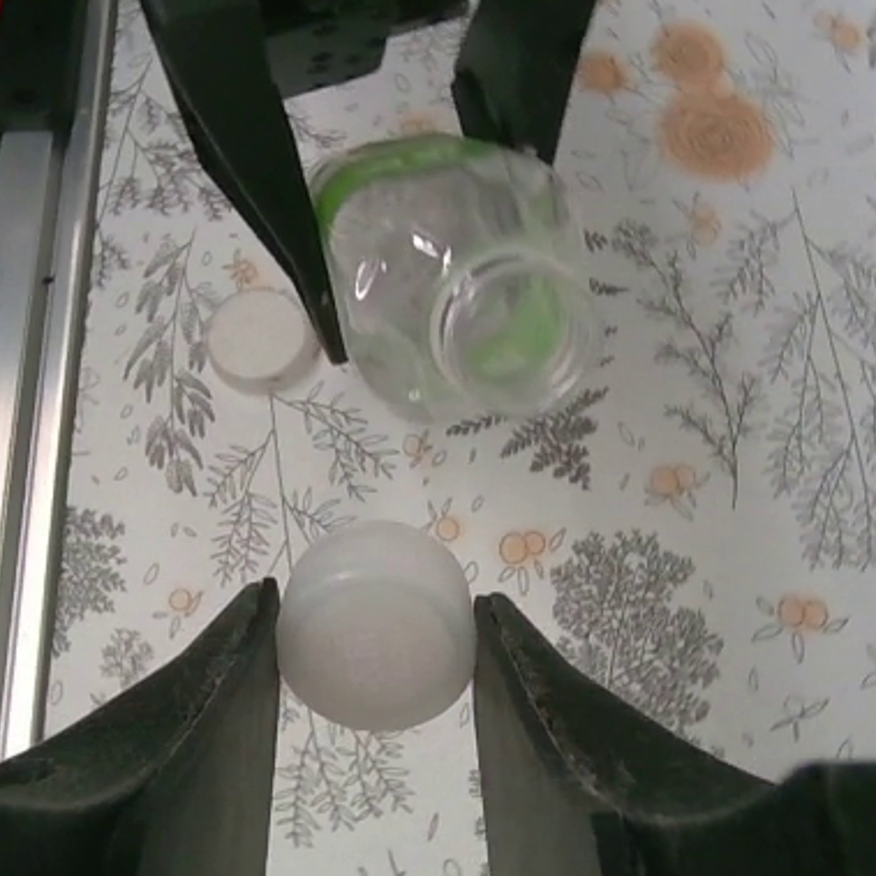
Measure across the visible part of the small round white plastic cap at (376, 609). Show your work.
True size ≈ 3.2 cm
Edges: (376, 523), (376, 731)
Size in the image = 731 - 523 = 208 px
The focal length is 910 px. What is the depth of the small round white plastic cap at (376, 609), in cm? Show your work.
Distance from the camera = focal length × true size / size in the image = 910 × 3.2 / 208 = 14.0 cm
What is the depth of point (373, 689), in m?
0.14
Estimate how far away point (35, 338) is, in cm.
35.9
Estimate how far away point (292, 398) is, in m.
0.34
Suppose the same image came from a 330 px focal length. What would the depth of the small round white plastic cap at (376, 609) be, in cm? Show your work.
Distance from the camera = focal length × true size / size in the image = 330 × 3.2 / 208 = 5.1 cm
